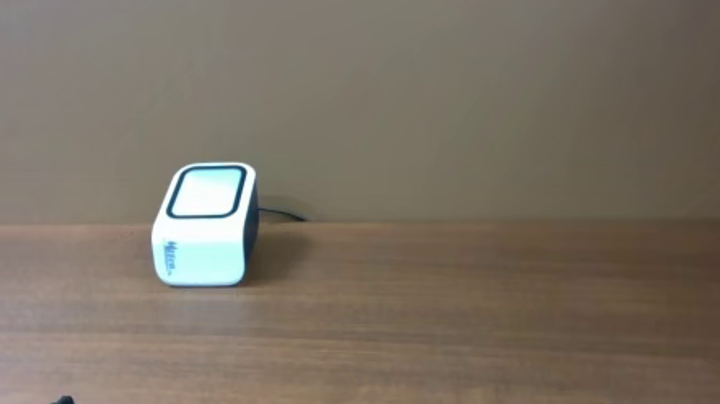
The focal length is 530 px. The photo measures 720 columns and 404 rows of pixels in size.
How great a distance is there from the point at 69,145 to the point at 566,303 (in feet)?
1.89

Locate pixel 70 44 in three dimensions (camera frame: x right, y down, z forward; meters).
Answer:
(-0.320, -0.173, 0.579)

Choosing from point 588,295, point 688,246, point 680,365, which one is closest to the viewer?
point 680,365

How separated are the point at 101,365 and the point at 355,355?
0.20 metres

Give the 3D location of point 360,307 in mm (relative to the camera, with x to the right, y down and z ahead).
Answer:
(0, 94, 468)

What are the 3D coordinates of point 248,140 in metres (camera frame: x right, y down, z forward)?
(-0.130, -0.070, 0.613)

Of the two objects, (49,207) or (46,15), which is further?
(49,207)

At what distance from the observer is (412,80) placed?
0.58 metres

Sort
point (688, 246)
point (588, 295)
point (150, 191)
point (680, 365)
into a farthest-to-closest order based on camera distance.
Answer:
1. point (150, 191)
2. point (688, 246)
3. point (588, 295)
4. point (680, 365)

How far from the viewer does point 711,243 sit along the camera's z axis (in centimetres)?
56.7

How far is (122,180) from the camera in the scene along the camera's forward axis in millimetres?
639

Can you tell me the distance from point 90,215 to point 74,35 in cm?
22.0

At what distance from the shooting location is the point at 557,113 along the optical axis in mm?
587

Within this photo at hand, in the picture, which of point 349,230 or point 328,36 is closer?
point 328,36

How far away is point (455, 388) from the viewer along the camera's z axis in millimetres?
369

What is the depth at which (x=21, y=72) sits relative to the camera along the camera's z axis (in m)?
0.59

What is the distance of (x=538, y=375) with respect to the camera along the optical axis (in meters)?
0.38

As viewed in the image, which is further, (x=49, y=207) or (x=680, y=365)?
(x=49, y=207)

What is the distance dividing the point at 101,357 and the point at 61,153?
0.33m

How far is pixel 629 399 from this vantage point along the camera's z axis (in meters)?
0.35

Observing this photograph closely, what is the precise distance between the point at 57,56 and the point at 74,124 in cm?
7.7

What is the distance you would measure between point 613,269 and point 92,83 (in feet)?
1.94

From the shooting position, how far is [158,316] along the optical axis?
0.46 m
